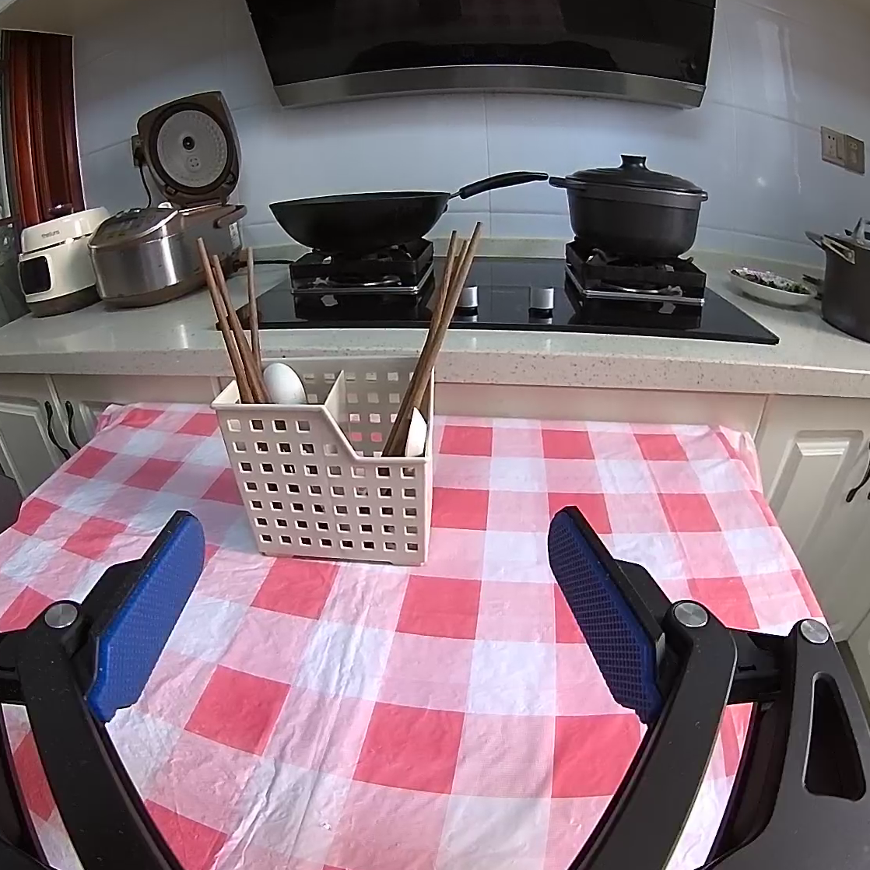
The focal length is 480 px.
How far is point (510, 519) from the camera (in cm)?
40.5
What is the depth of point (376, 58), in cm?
79.0
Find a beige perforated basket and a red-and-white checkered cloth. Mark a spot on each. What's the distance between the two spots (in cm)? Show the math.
Beige perforated basket: at (320, 492), depth ≈ 34.4 cm
Red-and-white checkered cloth: at (328, 724), depth ≈ 24.3 cm
Offset across the image ≈ 13.2 cm
Depth offset = 34.4 - 24.3 = 10.1 cm
Distance = √(offset across the image² + depth offset²) = √(13.2² + 10.1²) = 16.6 cm
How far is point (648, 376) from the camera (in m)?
0.478
